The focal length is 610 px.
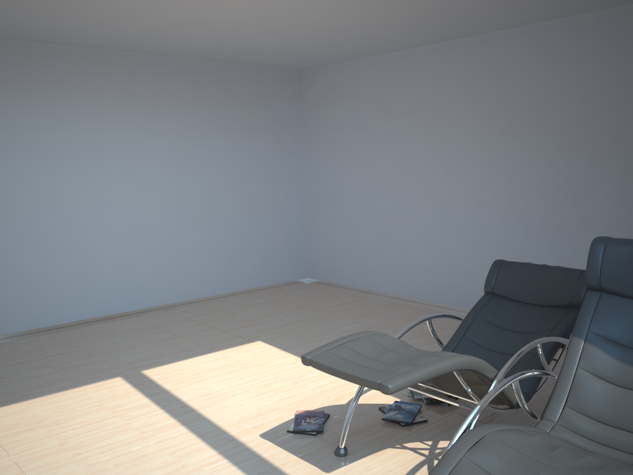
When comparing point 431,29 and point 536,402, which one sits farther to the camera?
point 431,29

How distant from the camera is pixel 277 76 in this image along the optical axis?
26.5 feet

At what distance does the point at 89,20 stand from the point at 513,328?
168 inches

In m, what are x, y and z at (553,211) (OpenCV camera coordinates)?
(2.27, -0.25, 5.83)

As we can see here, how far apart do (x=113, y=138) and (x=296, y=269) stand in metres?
3.12

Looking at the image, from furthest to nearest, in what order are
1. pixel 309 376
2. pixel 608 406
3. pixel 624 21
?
1. pixel 624 21
2. pixel 309 376
3. pixel 608 406

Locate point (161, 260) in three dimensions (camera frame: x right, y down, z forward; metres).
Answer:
(-1.83, 0.27, 7.15)

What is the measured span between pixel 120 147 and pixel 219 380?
3.22 meters

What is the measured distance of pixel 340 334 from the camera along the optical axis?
594 cm

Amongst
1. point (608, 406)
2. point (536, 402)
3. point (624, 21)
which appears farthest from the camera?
point (624, 21)

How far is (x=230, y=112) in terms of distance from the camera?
7.62m

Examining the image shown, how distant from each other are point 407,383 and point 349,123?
17.8ft

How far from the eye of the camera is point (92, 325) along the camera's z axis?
6.48m

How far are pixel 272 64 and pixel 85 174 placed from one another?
108 inches

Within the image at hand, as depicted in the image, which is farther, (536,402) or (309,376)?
(309,376)

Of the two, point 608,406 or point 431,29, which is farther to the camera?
point 431,29

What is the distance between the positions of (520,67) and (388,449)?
4.07 metres

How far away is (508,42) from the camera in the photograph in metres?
6.01

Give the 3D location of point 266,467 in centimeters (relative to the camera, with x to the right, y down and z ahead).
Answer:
(-28, 128, 339)

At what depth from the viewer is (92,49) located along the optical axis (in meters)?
6.43

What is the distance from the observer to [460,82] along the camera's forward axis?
21.2 feet

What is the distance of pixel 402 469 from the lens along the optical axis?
3.34m

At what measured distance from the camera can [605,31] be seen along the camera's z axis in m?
5.31
